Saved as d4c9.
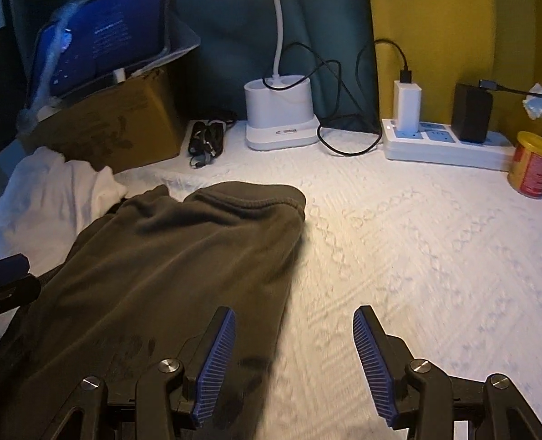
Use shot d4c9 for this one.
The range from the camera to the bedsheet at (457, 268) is 0.179 m.
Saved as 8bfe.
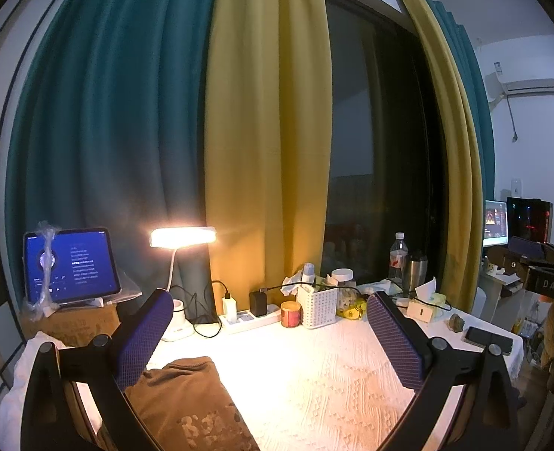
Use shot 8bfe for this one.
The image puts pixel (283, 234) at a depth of 0.688 m.
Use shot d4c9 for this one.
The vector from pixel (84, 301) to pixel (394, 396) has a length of 0.216 m.
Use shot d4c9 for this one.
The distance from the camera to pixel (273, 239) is 0.194 m.
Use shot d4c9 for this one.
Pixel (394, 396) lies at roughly 0.062 m from the camera.
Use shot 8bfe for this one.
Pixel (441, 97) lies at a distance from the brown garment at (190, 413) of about 1.303 m.
